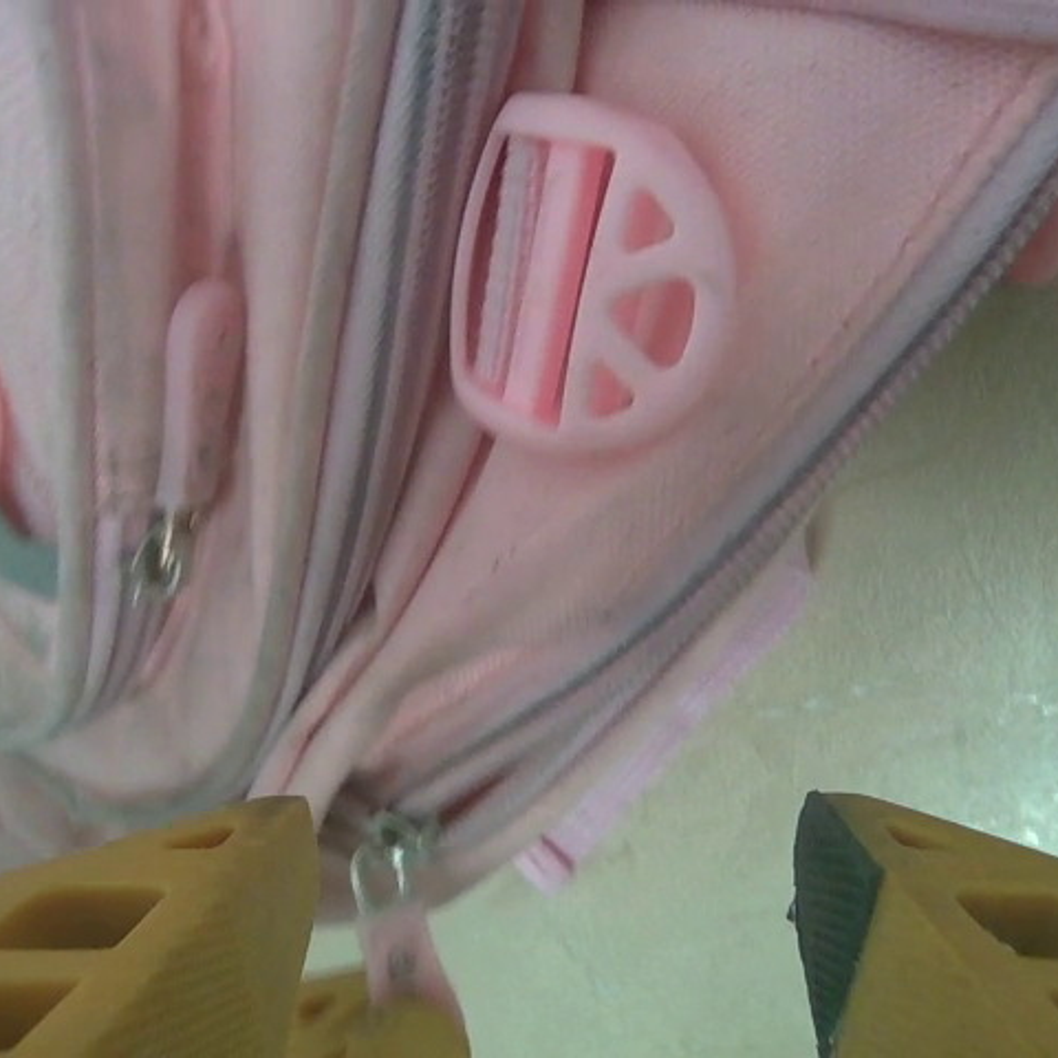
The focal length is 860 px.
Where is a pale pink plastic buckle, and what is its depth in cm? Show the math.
Location: (567, 188)
Edges: (564, 450), (623, 114)
Size in pixels = sqrt((623 - 564)**2 + (450 - 114)**2) = 341 px
Actual size ~ 3.6 cm
Distance from the camera = focal length * actual size / size in pixels = 860 * 3.6 / 341 = 9.1 cm
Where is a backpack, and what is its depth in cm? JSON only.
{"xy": [366, 386], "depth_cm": 10.6}
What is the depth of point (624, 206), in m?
0.089
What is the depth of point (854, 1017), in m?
0.080
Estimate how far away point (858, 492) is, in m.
0.133
